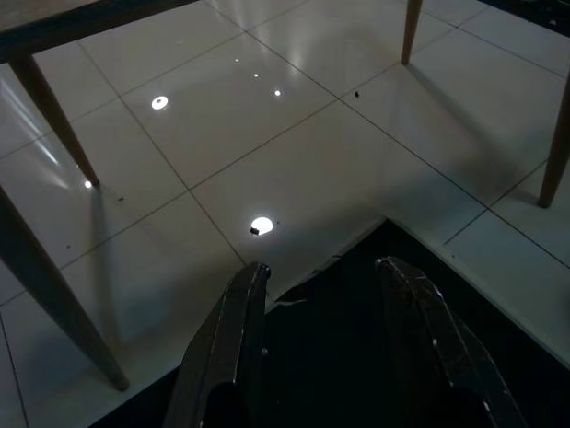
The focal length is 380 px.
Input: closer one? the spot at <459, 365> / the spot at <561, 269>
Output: spot at <459, 365>
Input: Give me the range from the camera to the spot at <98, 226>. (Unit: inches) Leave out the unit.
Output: 40.4
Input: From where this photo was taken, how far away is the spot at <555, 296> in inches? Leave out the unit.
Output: 32.5
